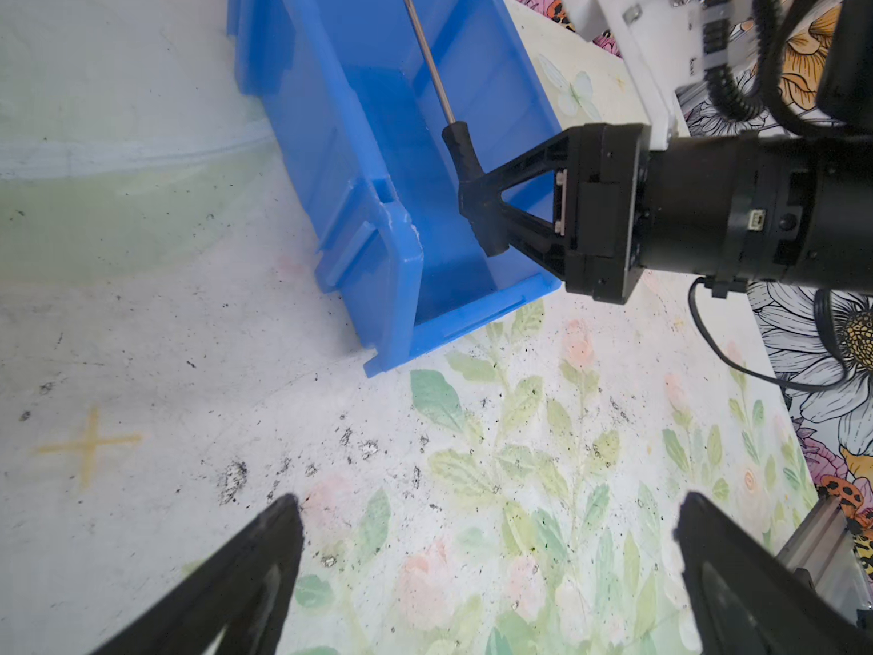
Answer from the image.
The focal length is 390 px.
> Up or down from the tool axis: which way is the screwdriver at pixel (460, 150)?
up
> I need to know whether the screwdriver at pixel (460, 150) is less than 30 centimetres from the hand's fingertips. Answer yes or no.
yes
